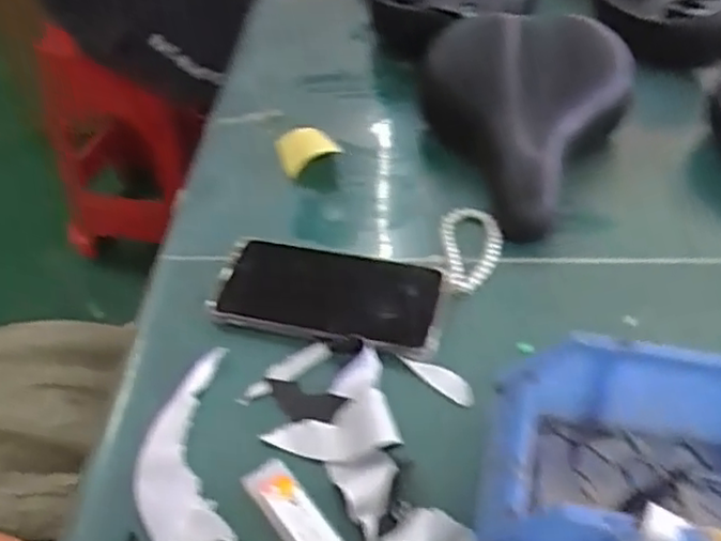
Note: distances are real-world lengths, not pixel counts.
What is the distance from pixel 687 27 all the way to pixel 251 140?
476 millimetres

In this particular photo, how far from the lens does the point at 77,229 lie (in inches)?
71.55

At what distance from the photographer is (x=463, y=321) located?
57.0cm

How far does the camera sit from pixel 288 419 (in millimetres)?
482

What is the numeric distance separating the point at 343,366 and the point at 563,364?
0.479 ft

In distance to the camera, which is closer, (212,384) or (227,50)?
(212,384)

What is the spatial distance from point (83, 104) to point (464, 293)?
1216 mm

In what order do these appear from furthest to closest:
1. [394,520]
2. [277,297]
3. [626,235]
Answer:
[626,235]
[277,297]
[394,520]

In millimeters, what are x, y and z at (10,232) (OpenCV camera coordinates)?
(-867, -94, 1848)

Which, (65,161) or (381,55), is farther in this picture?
(65,161)

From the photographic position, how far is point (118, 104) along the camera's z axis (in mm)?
1472

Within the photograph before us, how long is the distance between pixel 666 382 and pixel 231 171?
1.433 feet

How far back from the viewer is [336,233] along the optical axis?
24.10 inches

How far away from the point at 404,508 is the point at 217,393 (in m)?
0.153

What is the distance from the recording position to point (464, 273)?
57.5 centimetres

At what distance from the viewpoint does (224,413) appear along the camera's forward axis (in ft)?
1.602

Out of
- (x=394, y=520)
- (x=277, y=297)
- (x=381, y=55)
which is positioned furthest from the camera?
(x=381, y=55)

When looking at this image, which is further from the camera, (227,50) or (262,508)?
(227,50)

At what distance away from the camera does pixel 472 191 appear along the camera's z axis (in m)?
0.636

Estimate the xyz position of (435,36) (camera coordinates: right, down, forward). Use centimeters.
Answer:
(8.0, -24.9, 79.6)

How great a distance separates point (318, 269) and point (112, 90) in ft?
3.444

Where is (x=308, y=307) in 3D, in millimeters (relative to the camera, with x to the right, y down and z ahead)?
(-38, 27, 542)

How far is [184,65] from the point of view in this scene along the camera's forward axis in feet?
4.240
